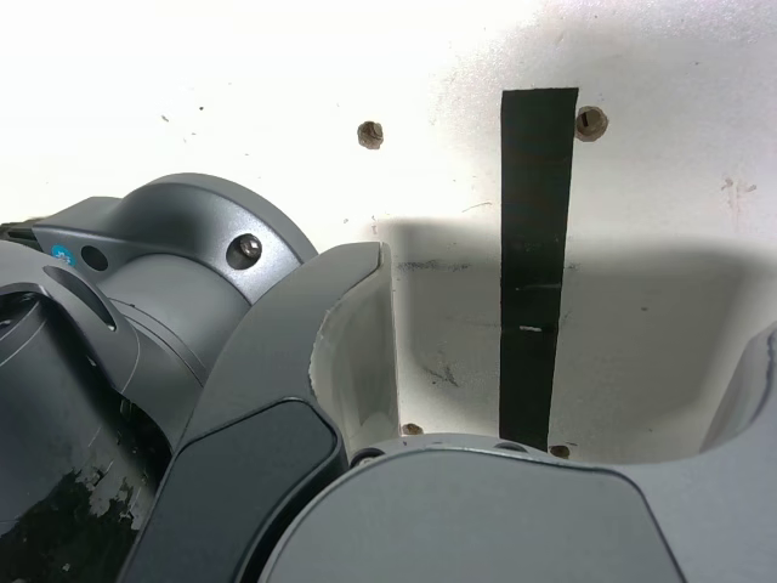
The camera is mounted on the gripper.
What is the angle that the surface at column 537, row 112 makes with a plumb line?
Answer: 89 deg
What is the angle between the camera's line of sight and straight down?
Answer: 37 deg
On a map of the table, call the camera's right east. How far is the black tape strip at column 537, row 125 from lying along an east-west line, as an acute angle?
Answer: 83 deg
